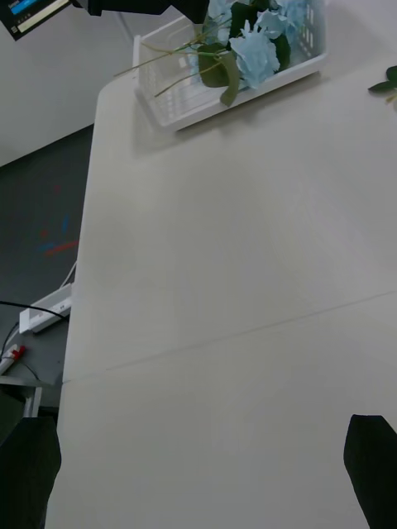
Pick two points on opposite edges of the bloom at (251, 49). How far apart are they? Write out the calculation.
Physical span ≈ 8.3 cm
Edges: (242, 34), (268, 77)
Apparent span = √((268 - 242)² + (77 - 34)²) = 50 px
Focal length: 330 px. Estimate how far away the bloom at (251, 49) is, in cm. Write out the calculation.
Depth = focal length × physical span / apparent span = 330 × 8.3 / 50 = 54.8 cm
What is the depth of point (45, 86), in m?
2.21
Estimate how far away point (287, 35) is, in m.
0.62
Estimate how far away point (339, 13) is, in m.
0.69
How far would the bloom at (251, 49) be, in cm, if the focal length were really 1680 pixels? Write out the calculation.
Depth = focal length × physical span / apparent span = 1680 × 8.3 / 50 = 278.9 cm
